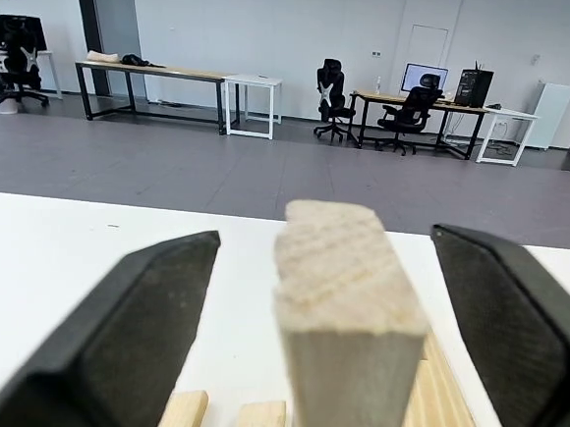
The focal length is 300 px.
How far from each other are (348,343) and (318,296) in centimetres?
1.3

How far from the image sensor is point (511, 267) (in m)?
0.059

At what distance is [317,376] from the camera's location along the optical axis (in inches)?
2.69

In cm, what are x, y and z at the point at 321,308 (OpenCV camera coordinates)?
(0.9, 2.3, 7.0)

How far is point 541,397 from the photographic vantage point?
0.154 feet

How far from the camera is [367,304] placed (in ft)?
0.230

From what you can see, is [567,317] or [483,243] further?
[483,243]

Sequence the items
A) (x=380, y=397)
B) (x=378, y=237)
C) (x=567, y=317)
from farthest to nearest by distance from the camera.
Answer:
(x=378, y=237) > (x=380, y=397) > (x=567, y=317)

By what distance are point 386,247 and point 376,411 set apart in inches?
1.76

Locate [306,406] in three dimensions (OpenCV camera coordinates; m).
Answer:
(0.005, 0.048, 0.073)

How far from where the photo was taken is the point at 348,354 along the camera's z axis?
6.6cm

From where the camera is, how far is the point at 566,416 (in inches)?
1.70

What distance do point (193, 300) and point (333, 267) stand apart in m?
0.040

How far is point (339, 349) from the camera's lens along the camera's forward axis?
0.066 meters

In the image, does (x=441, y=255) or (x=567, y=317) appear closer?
(x=567, y=317)

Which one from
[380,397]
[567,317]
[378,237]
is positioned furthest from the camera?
[378,237]

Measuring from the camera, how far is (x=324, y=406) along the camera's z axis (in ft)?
0.236

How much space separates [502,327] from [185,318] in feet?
0.242

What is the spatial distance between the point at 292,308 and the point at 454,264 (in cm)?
4.7

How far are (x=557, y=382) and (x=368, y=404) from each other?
0.131ft

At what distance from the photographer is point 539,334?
0.161ft

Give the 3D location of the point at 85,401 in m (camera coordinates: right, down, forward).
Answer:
(-0.032, 0.030, 0.049)
